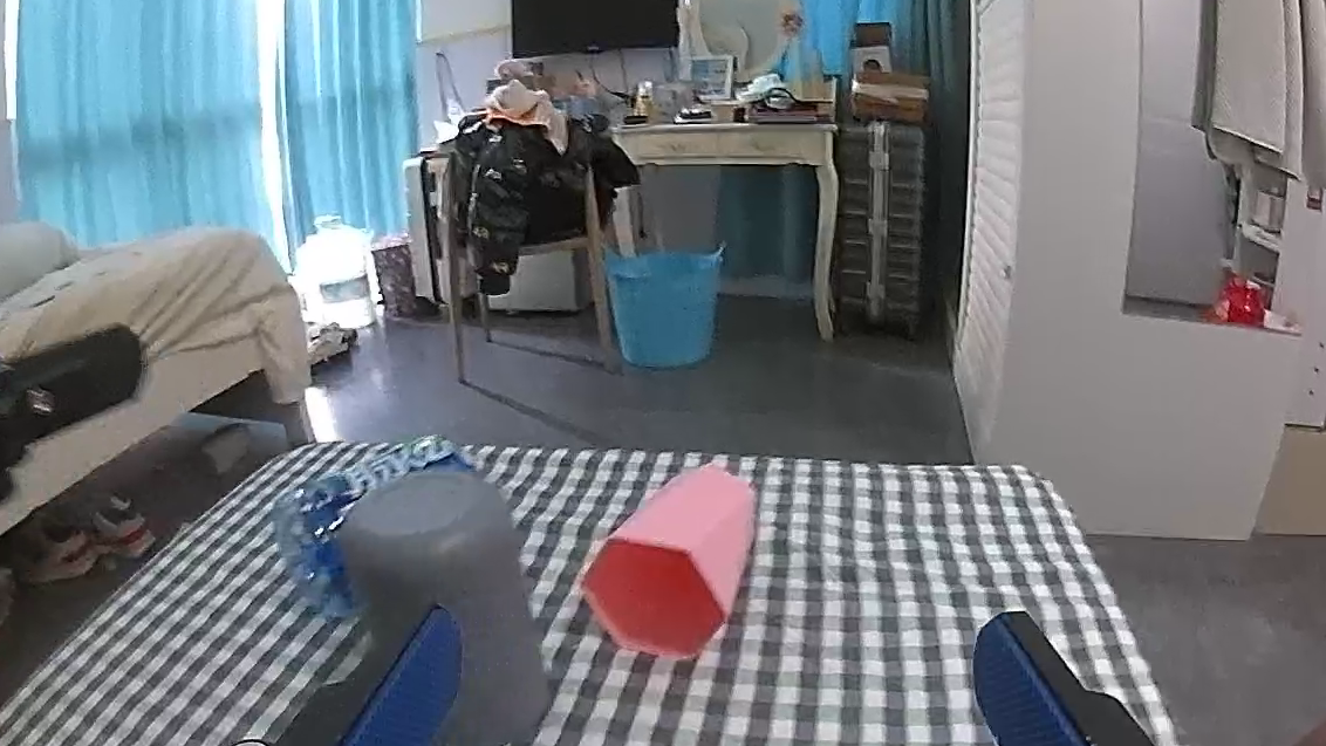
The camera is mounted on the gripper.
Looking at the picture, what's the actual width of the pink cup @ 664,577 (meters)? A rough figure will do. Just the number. 0.06
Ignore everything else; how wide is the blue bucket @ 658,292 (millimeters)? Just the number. 301
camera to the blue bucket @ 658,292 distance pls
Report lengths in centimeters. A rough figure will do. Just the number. 205
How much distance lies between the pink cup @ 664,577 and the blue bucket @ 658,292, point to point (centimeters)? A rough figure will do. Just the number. 180
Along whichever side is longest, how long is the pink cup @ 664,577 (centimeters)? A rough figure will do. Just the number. 10
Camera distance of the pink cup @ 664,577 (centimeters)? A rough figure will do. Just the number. 31
